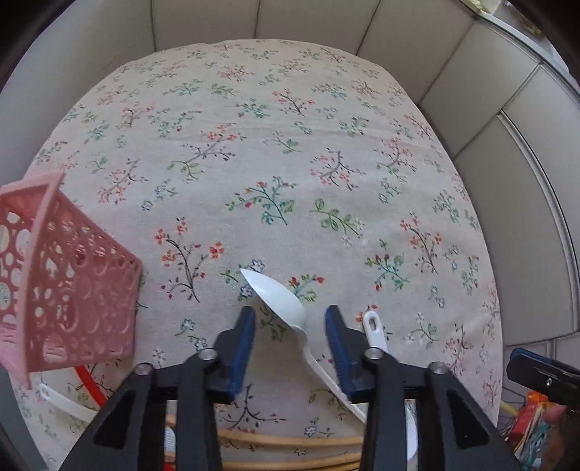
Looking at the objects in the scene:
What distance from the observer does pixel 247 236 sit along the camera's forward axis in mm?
156

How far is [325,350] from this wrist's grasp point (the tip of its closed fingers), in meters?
0.04

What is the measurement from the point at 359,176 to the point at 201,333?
18.7cm

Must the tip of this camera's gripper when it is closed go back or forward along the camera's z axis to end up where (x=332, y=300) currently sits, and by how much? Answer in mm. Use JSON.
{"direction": "forward", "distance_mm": 23}

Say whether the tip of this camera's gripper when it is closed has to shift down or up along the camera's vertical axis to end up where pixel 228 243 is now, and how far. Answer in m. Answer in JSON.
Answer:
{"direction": "up", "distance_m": 0.043}

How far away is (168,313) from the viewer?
0.422 ft

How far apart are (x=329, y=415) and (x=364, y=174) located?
209mm

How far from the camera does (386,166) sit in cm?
21.1

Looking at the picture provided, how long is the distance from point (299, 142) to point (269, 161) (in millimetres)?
41

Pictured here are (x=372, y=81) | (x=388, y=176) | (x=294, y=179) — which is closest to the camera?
(x=294, y=179)

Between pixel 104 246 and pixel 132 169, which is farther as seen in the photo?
pixel 132 169

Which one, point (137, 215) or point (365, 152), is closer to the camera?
point (137, 215)

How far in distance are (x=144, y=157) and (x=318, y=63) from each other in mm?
313

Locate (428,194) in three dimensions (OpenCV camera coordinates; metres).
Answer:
(0.152, -0.068, 0.209)

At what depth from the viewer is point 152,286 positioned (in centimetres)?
13.2

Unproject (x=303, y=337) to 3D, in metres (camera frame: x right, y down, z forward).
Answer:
(0.008, 0.054, 0.138)

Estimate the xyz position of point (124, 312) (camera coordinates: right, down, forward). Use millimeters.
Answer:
(-105, 36, 108)

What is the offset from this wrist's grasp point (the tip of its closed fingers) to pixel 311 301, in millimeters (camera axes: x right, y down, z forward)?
(14, -3, 20)

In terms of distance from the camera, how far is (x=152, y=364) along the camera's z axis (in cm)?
11.5

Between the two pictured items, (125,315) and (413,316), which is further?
(413,316)

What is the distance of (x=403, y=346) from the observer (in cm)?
15.1

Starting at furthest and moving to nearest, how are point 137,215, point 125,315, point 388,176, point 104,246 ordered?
point 388,176 > point 137,215 > point 125,315 > point 104,246

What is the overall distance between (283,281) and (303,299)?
1.8cm

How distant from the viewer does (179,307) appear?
0.433ft

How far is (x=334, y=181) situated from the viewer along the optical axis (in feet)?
0.61

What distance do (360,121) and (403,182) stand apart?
100 millimetres

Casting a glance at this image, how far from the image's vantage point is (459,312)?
171mm
